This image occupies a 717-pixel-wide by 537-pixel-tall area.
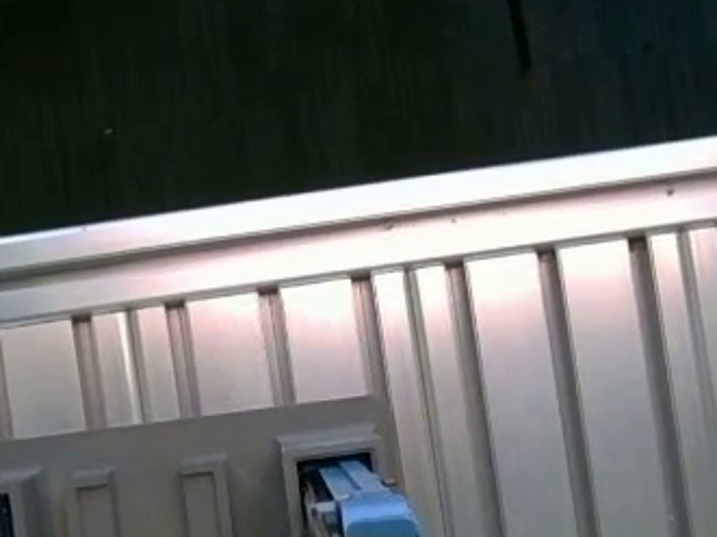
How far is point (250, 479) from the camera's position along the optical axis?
1.116 ft

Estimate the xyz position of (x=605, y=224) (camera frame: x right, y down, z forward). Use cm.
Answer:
(10.5, -1.8, 37.7)

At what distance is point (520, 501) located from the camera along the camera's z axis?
358 mm

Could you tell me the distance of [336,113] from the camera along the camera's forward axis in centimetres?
119.3

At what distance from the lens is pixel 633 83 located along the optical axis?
124.2cm

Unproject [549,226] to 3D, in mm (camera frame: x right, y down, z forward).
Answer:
(81, -17, 375)

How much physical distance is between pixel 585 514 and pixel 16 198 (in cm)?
97.8

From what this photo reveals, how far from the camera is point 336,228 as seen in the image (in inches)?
14.42

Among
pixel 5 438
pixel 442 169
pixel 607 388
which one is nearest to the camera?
pixel 5 438

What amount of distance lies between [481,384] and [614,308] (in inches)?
2.57

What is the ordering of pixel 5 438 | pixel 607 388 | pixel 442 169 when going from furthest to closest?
pixel 442 169
pixel 607 388
pixel 5 438

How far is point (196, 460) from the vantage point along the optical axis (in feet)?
1.10

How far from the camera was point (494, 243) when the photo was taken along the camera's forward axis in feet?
1.22

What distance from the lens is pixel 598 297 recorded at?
37.2 centimetres

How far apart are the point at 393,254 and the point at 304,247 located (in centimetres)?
3.8

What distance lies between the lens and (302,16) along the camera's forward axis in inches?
47.67

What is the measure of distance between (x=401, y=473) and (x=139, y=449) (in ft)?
0.35

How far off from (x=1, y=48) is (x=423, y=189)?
98.4 cm

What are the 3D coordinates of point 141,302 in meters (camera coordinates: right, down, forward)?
(-0.091, 0.014, 0.356)

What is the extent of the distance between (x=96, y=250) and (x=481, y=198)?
16.4 centimetres

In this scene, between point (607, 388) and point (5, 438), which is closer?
point (5, 438)

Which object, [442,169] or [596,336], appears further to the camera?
[442,169]
